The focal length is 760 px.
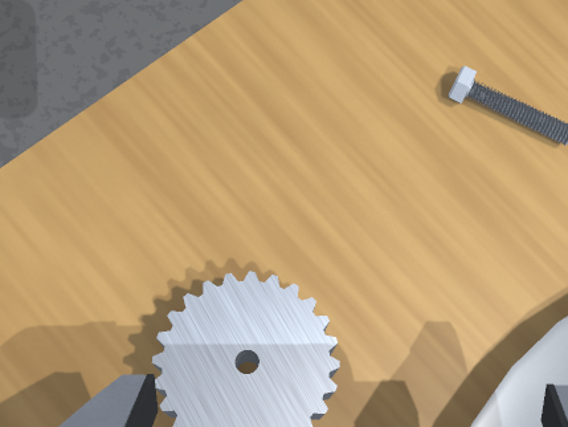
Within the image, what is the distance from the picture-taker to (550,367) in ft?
0.757

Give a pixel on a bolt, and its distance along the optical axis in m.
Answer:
(510,106), 0.268 m

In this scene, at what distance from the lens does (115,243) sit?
25.7 centimetres

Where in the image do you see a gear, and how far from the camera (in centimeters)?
[241,338], 22.3 centimeters

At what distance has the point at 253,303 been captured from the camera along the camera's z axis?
0.227 meters

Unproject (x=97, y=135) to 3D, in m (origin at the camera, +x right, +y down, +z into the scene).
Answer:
(-0.064, -0.027, 0.269)

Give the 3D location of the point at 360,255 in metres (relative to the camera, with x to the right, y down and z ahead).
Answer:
(0.026, 0.014, 0.258)

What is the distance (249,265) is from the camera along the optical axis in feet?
0.838

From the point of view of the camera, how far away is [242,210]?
10.31 inches

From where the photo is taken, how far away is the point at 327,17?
0.288 meters

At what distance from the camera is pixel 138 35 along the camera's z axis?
0.284m

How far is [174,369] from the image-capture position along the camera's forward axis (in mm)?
220
